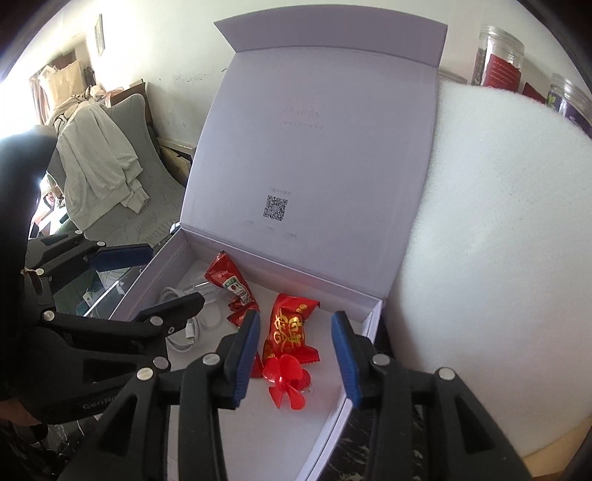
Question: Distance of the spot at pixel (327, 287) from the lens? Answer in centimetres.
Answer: 19.2

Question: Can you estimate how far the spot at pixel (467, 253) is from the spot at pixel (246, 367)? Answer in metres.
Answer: 0.138

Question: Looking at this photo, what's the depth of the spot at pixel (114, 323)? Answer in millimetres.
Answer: 80

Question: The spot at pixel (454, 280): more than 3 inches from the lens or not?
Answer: yep

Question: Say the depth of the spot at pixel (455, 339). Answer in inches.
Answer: 4.8

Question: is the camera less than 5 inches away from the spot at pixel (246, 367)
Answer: yep

